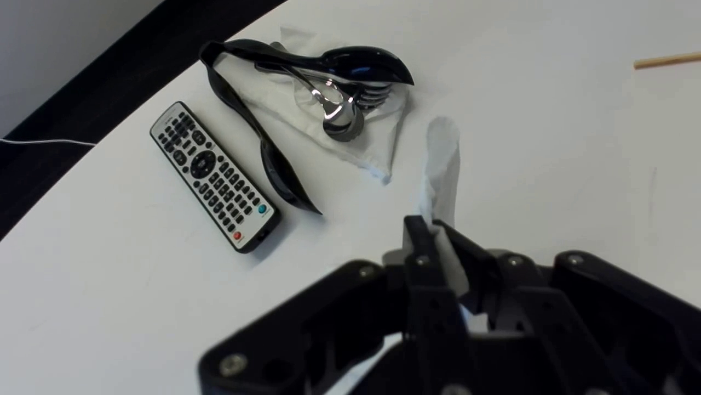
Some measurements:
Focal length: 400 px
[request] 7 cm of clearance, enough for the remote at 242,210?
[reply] Yes.
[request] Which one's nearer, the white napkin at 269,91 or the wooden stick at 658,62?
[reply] wooden stick
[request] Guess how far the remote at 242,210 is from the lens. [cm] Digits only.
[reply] 36.0
